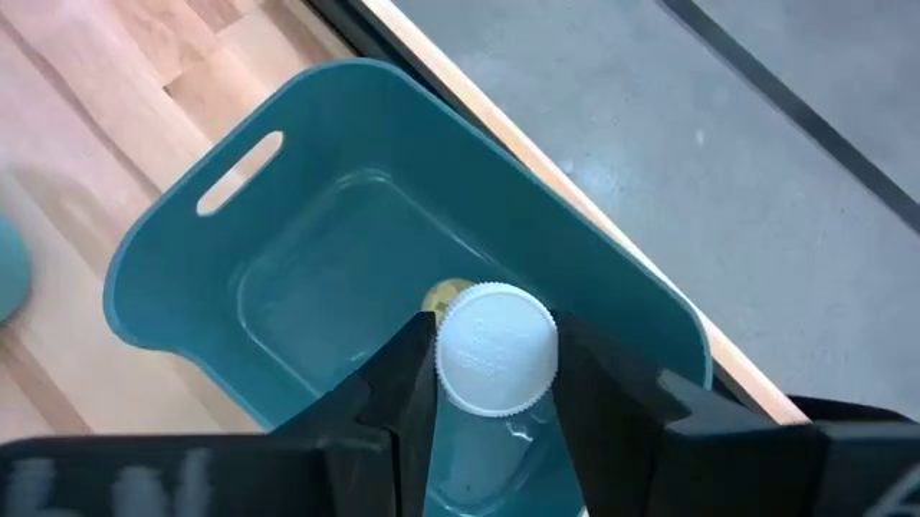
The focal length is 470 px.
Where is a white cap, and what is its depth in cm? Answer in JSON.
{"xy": [496, 345], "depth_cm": 9.7}
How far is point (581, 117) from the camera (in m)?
1.131
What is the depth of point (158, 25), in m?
0.268
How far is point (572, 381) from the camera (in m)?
0.094
